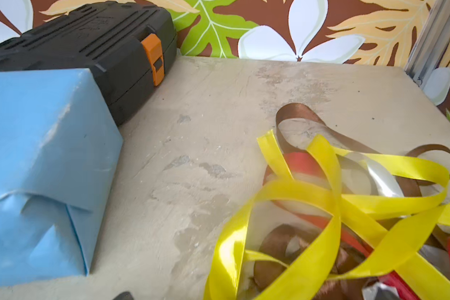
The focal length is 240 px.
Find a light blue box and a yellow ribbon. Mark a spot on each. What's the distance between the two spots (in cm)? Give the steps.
Light blue box: pixel (16, 141), depth ~ 13.6 cm
Yellow ribbon: pixel (284, 298), depth ~ 12.8 cm
Difference in the image plane ~ 16.9 cm
Depth difference = 13.6 - 12.8 = 0.8 cm
Distance = sqrt(difference in the image plane**2 + depth difference**2) = sqrt(16.9**2 + 0.8**2) = 16.9 cm
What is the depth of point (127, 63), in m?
0.26
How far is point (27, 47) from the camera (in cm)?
25.2
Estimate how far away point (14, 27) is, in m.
0.44
